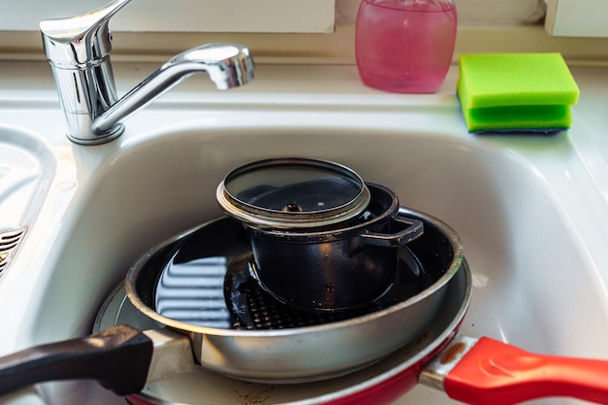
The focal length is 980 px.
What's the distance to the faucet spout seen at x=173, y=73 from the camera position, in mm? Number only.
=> 929
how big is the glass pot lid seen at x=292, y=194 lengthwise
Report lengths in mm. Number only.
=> 153
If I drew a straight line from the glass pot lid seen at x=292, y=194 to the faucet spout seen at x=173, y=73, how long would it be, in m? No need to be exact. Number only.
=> 0.18
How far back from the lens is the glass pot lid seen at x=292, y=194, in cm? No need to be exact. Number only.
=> 101
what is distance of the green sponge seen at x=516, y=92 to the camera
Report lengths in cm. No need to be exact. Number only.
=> 103
